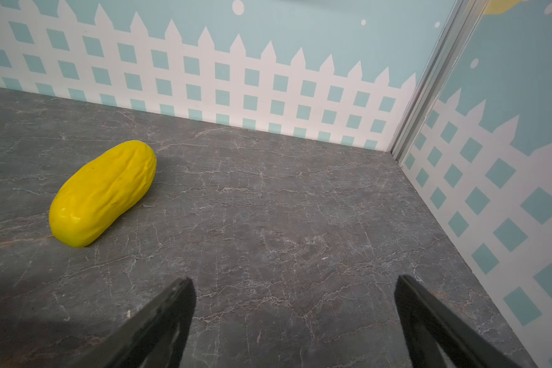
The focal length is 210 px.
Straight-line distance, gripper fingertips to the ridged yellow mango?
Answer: About 8.9 in
